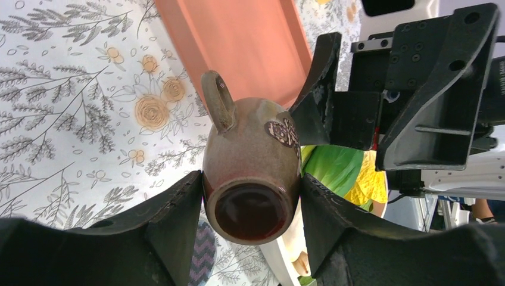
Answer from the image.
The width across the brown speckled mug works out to 2.0 in.
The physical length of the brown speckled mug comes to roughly 3.4 in.
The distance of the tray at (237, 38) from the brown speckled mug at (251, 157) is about 11.6 in.
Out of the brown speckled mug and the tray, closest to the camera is the brown speckled mug.
